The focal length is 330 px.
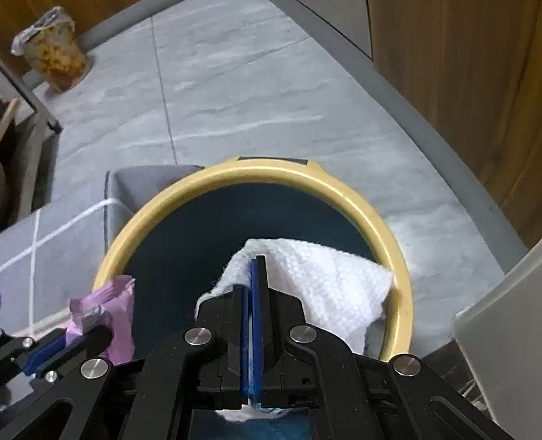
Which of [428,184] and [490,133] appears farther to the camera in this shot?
[428,184]

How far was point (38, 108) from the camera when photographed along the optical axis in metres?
0.830

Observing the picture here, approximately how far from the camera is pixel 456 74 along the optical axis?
1.100 ft

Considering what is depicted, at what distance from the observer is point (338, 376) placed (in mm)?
68

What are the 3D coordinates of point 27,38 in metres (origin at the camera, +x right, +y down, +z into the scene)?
(-0.879, -0.638, 0.826)

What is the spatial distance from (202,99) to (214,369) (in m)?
0.809

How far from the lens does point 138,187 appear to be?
408 mm

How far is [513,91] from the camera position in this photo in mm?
254

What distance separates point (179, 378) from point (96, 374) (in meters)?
0.020

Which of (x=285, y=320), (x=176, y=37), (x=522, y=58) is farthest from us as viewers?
(x=176, y=37)

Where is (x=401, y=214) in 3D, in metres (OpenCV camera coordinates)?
(0.214, -0.006, 0.519)

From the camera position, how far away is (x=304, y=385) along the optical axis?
0.072m

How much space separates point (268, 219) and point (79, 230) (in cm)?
22.6

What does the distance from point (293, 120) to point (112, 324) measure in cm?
58.3

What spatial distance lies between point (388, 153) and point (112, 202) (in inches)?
18.48

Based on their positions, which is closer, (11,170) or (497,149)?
(497,149)

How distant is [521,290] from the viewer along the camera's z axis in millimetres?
220

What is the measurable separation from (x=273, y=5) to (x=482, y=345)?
1129 mm

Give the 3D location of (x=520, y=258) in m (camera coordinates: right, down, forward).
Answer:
(0.345, 0.062, 0.364)

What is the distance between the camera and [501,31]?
22.5 cm

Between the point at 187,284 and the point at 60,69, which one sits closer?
the point at 187,284

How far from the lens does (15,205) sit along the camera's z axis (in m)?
0.624

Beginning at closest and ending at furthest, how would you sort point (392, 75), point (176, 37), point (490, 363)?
point (490, 363)
point (392, 75)
point (176, 37)
